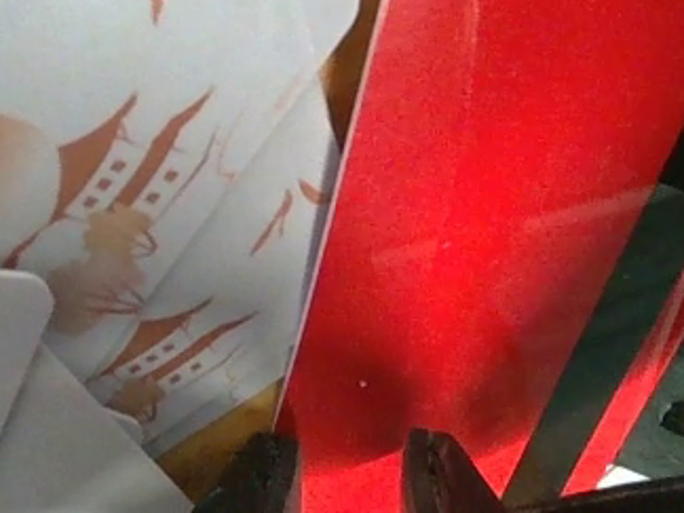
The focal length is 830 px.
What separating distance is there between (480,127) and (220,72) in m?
0.027

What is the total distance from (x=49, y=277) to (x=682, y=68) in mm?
62

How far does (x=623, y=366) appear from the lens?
0.111m

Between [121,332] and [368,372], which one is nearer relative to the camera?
[121,332]

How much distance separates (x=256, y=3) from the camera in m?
0.059

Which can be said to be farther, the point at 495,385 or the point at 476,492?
the point at 495,385

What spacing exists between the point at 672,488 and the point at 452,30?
5.2cm

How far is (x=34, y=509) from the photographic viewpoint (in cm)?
7.7

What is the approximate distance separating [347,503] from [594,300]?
0.041 m

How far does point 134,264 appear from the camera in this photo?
0.222 ft

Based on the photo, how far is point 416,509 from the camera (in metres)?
0.079

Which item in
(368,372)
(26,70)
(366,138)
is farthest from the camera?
(368,372)

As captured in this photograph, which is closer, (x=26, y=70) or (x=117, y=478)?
(x=26, y=70)

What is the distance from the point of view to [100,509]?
8.2 cm

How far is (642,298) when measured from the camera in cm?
10.2

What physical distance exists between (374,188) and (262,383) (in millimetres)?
25

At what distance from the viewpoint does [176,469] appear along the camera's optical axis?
0.089 metres

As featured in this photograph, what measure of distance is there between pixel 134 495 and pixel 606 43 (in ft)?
0.207

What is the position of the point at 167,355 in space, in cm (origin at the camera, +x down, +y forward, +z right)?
(0.9, 7.7, -1.6)

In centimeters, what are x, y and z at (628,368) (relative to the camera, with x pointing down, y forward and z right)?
(1.5, 11.1, 3.8)

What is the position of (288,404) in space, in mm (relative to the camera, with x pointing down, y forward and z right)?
(16, 93, -6)

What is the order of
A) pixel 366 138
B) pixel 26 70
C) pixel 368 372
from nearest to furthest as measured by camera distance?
pixel 26 70 → pixel 366 138 → pixel 368 372

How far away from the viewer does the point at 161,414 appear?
0.268ft
